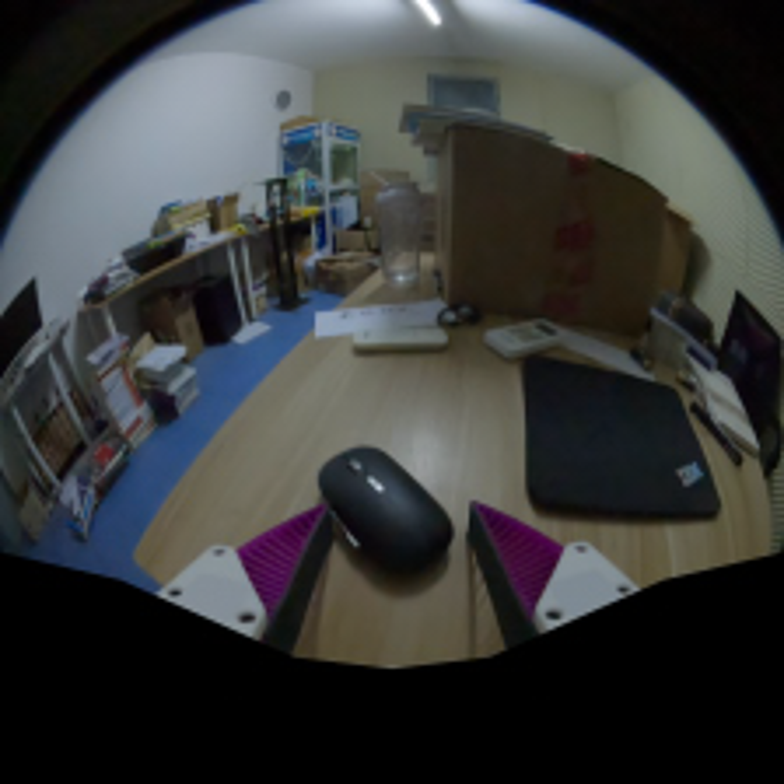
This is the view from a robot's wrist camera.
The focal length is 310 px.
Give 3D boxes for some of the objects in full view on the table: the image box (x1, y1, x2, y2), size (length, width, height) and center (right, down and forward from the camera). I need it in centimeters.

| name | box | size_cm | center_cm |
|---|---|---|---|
| black computer mouse | [318, 448, 452, 570] | [9.5, 5.3, 3.3] | [-0.7, 7.5, 18.6] |

